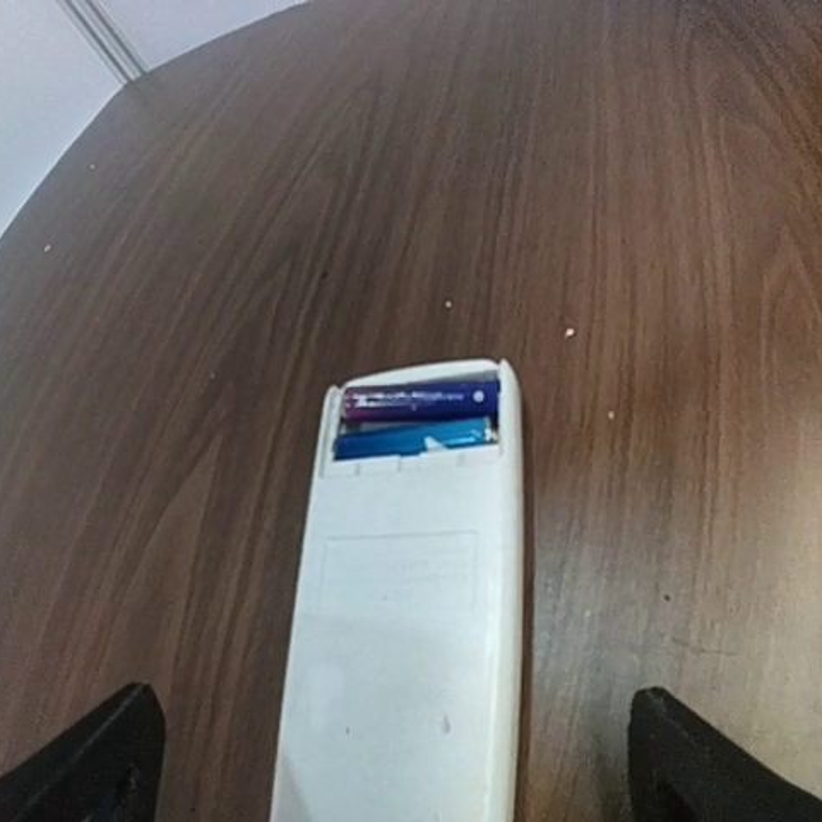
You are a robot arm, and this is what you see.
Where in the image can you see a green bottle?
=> I can't tell, because I don't see any green bottle.
In the approach direction, what's the distance between the fingertips and the batteries seen at (416, 423)?
=> Around 7.2 cm to go.
